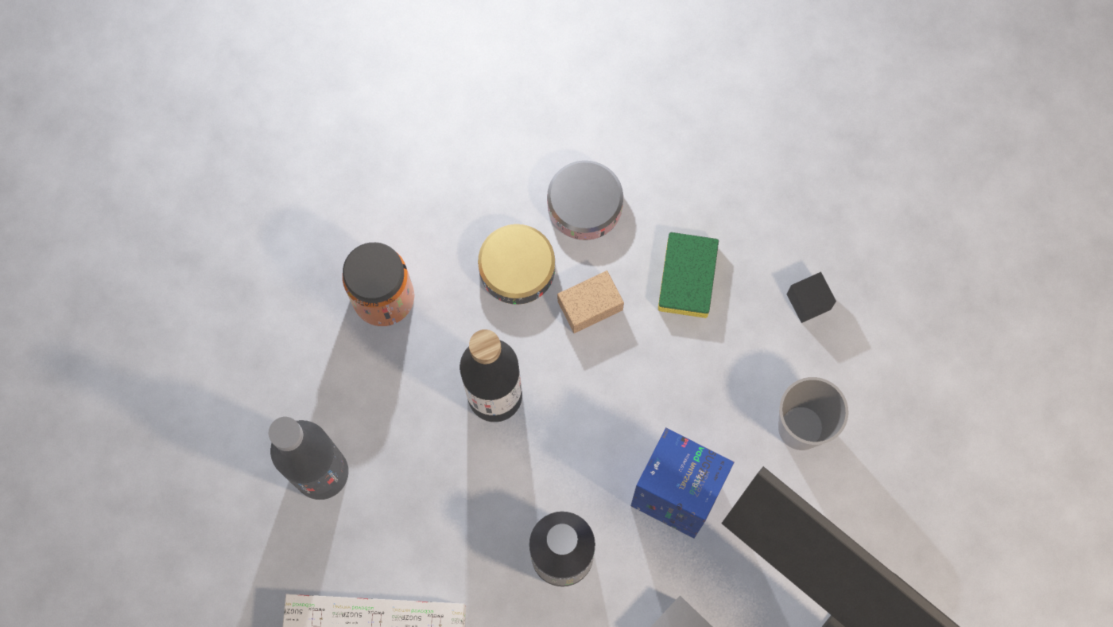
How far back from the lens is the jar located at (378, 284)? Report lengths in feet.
Around 5.4 ft.
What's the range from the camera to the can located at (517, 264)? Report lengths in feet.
Roughly 5.7 ft.
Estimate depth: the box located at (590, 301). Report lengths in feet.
That's 5.7 ft.
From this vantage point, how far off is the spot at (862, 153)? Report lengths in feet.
About 5.9 ft from the camera.
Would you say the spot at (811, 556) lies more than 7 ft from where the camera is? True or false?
false
